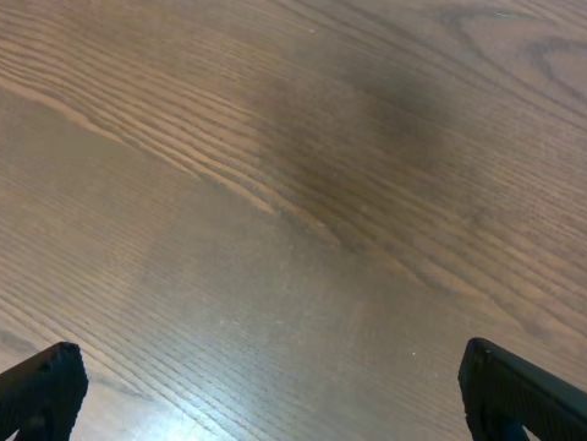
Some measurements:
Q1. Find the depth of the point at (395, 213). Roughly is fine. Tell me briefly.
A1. I'd estimate 352 mm.

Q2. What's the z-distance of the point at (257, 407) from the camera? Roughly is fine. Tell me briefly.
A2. Its depth is about 313 mm.

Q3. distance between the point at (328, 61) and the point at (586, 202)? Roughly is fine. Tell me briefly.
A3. My estimate is 259 mm.

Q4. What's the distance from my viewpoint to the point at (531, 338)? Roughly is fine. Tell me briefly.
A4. It's roughly 333 mm from the lens.

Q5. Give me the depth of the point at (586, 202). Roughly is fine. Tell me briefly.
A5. Approximately 360 mm.

